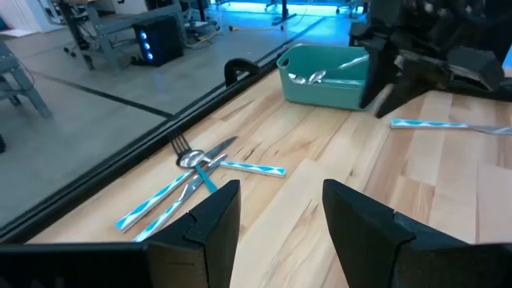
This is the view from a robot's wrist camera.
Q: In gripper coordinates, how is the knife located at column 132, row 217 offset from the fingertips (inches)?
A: 6.6 to the left; 5.4 down; 6.9 forward
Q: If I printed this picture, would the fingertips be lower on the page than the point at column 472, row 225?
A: no
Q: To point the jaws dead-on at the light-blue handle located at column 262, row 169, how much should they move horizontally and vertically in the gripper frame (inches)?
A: 0.2 to the left; 4.1 down
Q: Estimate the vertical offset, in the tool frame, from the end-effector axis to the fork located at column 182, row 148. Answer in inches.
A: 3.8 down
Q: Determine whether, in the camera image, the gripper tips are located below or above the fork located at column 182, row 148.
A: below
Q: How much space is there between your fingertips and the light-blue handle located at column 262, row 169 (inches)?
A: 10.6
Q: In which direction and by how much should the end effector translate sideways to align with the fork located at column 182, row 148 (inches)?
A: 5.5 to the left
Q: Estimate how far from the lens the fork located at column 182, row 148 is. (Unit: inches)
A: 17.2
